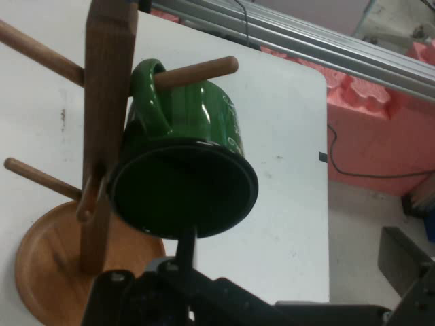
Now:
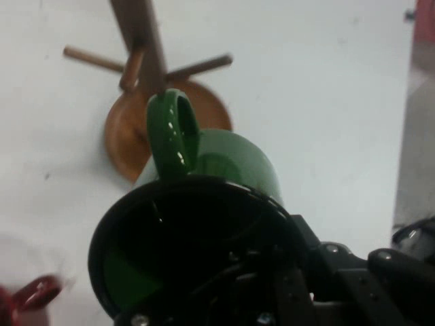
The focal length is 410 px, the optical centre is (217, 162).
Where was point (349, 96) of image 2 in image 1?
[278, 227]
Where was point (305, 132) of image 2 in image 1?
[239, 262]
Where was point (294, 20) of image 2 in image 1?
hidden
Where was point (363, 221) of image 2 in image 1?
out of view
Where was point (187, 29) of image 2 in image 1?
hidden
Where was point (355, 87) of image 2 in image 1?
[282, 219]
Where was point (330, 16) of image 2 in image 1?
[257, 152]
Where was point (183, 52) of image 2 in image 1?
hidden
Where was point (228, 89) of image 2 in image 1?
hidden
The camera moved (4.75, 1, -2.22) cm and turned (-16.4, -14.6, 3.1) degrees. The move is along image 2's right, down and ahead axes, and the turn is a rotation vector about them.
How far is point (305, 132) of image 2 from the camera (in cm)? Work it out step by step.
Match in image 1: (239, 262)
Lens distortion: small
Corrected for the turn = (239, 262) rotated by (16.4, 14.6, -3.1) degrees = (349, 140)
Parallax in x = 349 - 305 = 44 px
Pixels from centre = 349 - 217 = 132 px
Depth = (focal length * move right - pixels from centre * move ahead) / parallax = (410 * 4.75 - 132 * (-2.22)) / 44 = (1947.5 - (-293.04)) / 44 = 2240.54 / 44 = 50.9 cm
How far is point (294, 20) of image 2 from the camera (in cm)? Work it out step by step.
Match in image 1: hidden, so can't triangulate
Depth by eye ~ 56.5 cm
